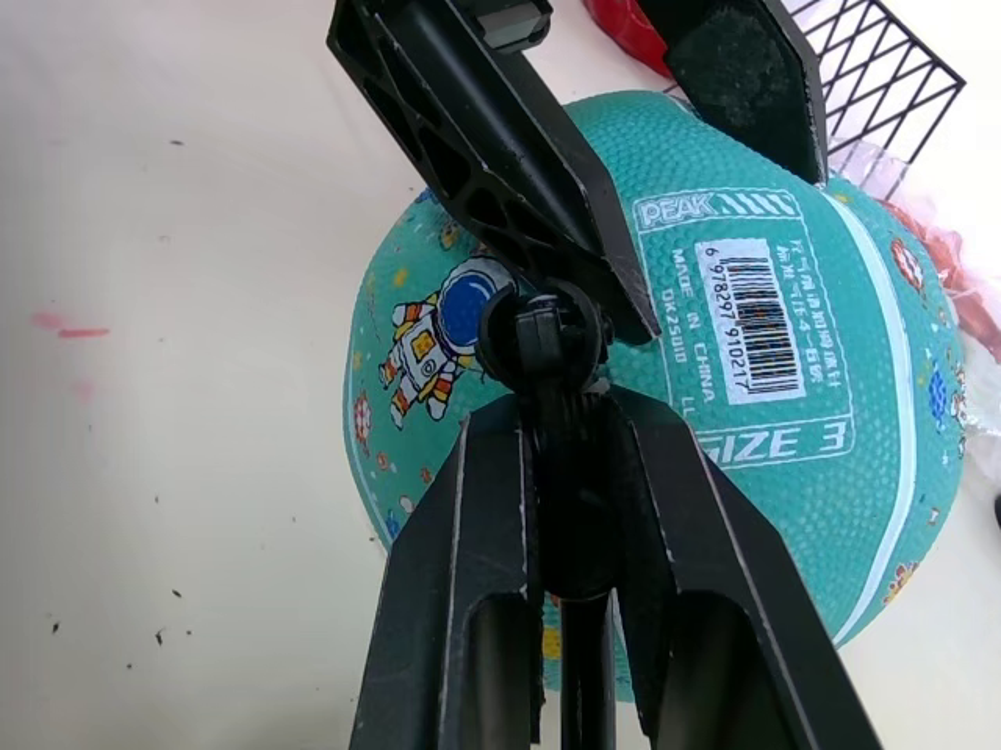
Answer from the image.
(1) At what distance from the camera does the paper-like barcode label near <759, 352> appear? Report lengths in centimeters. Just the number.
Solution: 10.4
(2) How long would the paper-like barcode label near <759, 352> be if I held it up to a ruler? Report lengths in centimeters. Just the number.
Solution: 3.0
